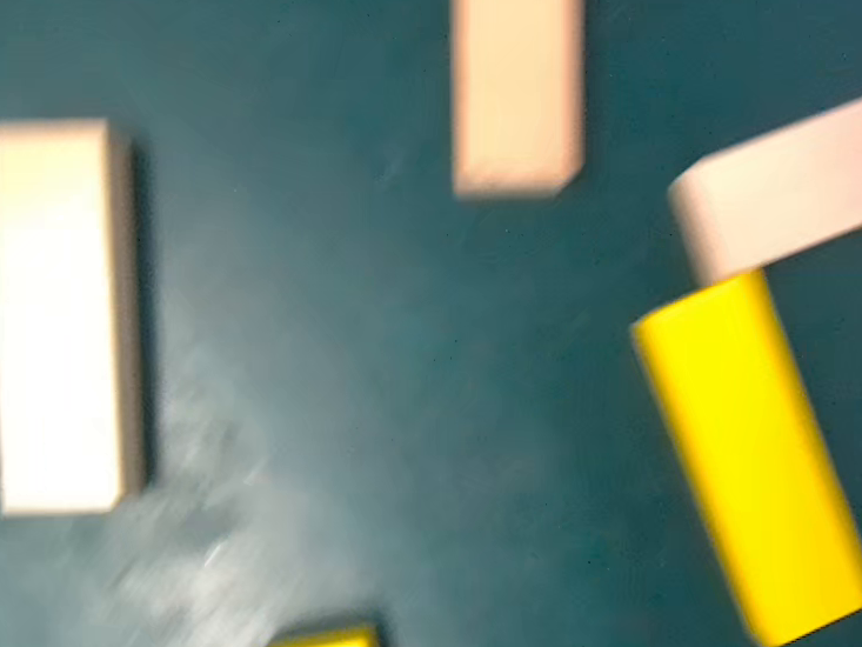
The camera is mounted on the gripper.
The span of the yellow block at x=712, y=345 from edge to edge is 37 mm.
The length of the yellow block at x=712, y=345 is about 90 mm.
The yellow block at x=712, y=345 sits 212 mm from the camera.
